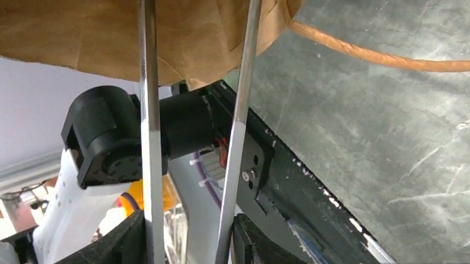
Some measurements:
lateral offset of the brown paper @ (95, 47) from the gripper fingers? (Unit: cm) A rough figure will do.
5 cm left

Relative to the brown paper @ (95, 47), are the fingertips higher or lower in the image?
lower

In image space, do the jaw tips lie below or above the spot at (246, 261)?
above

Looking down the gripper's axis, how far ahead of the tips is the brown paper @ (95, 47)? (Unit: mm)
68 mm

